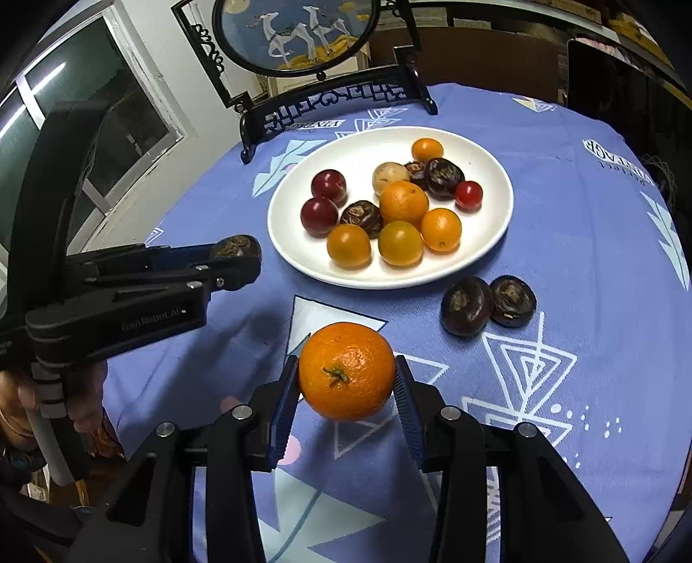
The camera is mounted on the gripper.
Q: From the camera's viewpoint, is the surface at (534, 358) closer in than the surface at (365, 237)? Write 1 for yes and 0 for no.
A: 1
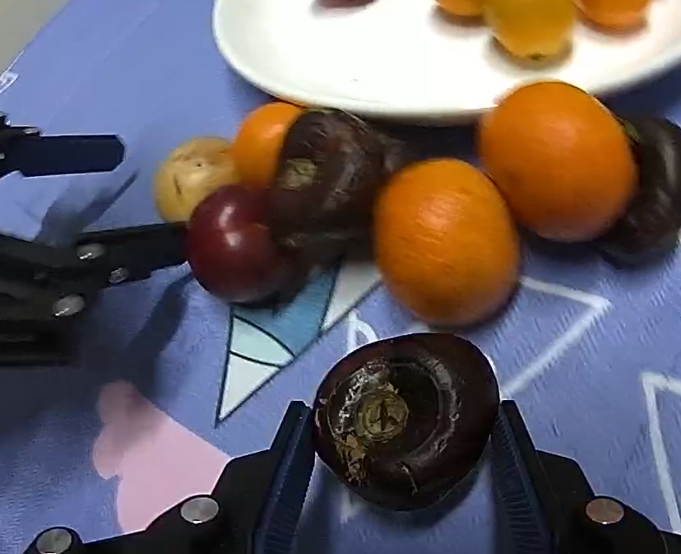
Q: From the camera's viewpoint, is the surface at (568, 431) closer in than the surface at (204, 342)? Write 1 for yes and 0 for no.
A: 1
